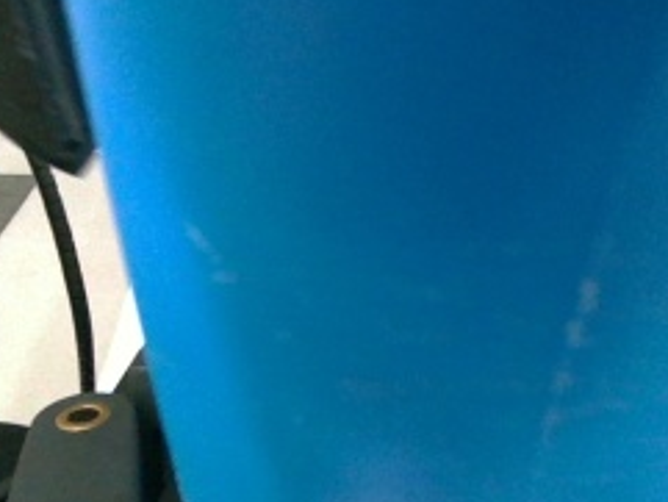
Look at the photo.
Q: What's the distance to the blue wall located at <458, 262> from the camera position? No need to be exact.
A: It's about 4 cm away.
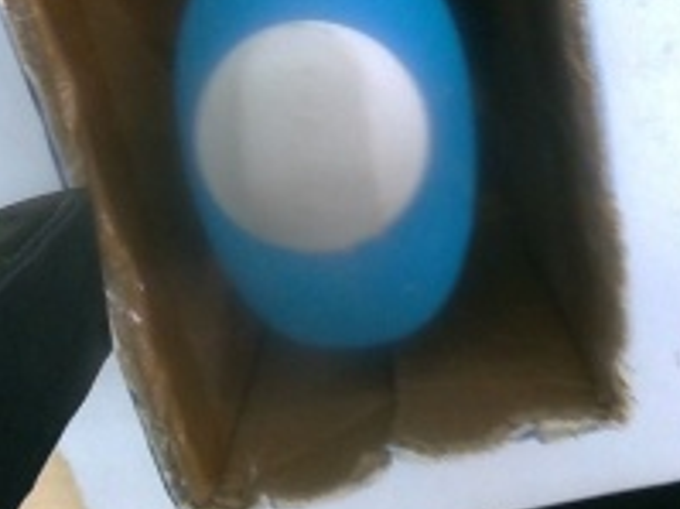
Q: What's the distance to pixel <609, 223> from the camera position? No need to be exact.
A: It's about 13 cm away.
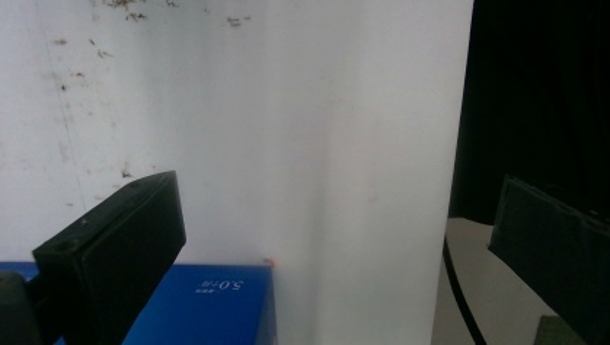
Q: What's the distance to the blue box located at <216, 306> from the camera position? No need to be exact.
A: It's about 22 cm away.
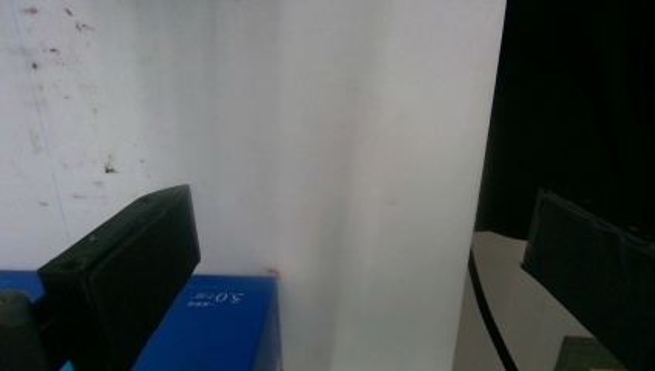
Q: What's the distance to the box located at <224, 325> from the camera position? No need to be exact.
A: It's about 20 cm away.
